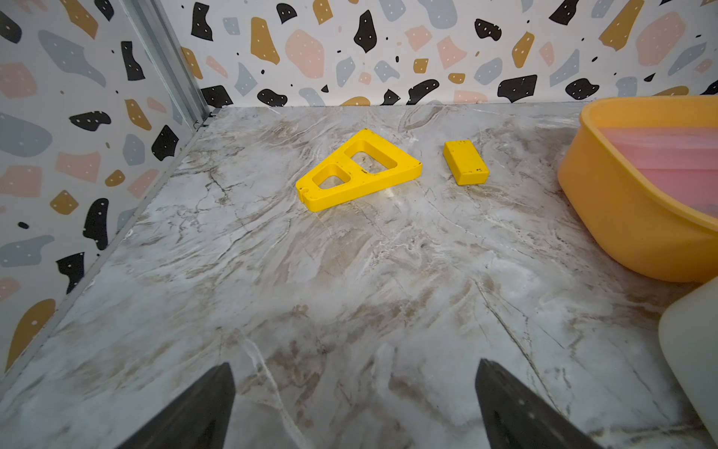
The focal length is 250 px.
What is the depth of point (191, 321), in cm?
19.1
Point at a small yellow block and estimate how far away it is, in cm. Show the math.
Location: (466, 161)
Endpoints: (450, 169), (479, 155)
Size in the image = sqrt((479 - 450)^2 + (169 - 155)^2) = 32 px
Physical size ≈ 3.5 cm
Depth = focal length * physical size / size in the image = 250 * 3.5 / 32 = 27.3 cm
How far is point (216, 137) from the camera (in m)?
0.351
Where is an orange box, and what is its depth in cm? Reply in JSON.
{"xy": [606, 195], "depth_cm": 19.3}
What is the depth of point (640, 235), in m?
0.175
